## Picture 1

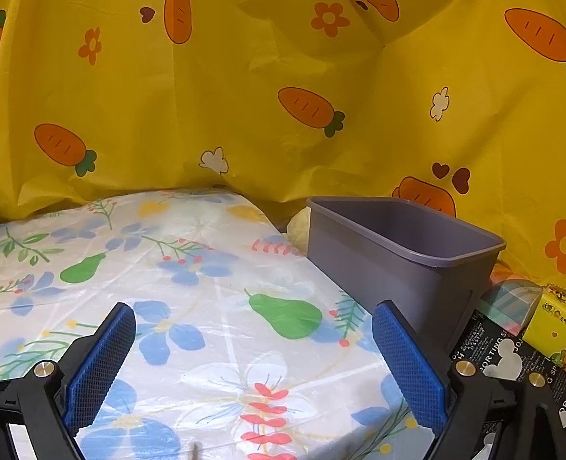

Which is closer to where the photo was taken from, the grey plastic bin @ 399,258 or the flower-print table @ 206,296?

the grey plastic bin

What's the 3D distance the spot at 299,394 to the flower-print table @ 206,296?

0.163 m

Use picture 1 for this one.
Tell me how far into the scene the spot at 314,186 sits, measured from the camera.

0.711 m

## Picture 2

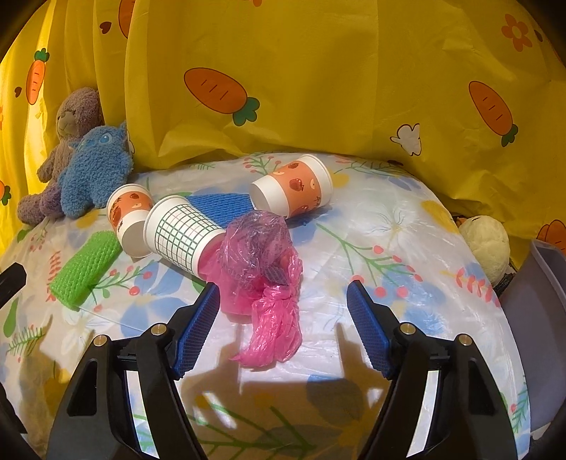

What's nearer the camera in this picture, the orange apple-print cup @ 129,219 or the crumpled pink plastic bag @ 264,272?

the crumpled pink plastic bag

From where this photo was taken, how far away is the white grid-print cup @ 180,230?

0.181 m

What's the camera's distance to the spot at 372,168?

0.337 m

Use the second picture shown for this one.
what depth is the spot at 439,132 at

0.288 m

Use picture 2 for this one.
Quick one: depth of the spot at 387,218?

0.254 m

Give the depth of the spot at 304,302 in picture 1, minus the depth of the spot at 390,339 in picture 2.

0.259 m

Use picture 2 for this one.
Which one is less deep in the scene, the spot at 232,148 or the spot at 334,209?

the spot at 334,209

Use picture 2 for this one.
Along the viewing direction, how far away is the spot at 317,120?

0.326 m

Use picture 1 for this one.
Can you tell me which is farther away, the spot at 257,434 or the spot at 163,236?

the spot at 163,236

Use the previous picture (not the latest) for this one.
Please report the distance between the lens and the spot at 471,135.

0.448 m

